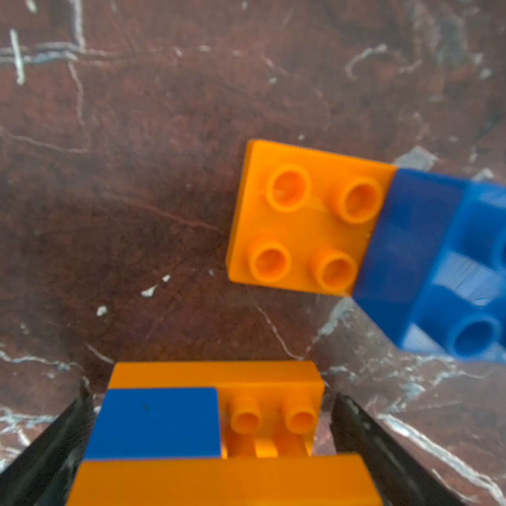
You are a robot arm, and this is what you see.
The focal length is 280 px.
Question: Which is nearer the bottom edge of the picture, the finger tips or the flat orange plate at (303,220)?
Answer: The finger tips

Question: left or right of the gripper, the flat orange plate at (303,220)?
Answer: Right

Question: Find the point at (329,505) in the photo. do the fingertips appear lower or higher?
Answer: Higher

